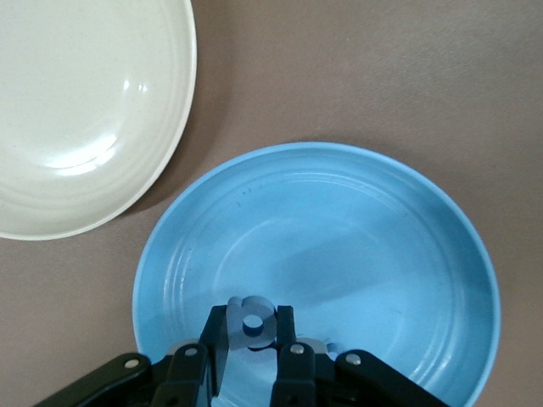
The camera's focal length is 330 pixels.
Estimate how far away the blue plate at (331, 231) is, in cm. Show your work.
Actual size: about 18.6 cm
Opposite edges: (149, 238), (497, 290)
Size in pixels = sqrt((497 - 149)^2 + (290 - 238)^2) = 352 px
Depth = focal length * actual size / size in pixels = 330 * 18.6 / 352 = 17.4 cm
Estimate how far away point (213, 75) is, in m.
0.188
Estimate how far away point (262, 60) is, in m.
0.185
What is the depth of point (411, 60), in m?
0.179
